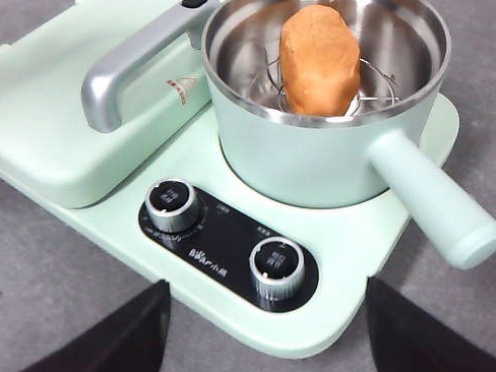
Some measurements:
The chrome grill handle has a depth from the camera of 32.0cm.
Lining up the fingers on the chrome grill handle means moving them 8.6cm to the left and 4.6cm up.
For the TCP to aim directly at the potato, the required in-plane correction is 3.4cm to the right and 4.2cm up.
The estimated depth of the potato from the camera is 29.0cm.
